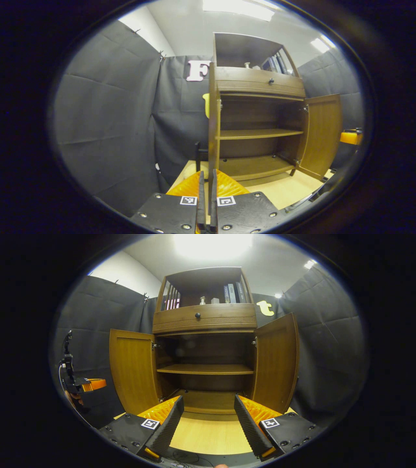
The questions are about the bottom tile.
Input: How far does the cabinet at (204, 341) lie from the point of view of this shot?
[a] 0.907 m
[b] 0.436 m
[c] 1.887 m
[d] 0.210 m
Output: a
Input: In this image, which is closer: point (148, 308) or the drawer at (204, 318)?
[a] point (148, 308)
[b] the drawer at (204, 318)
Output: b
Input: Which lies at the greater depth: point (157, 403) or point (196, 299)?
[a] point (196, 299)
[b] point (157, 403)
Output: a
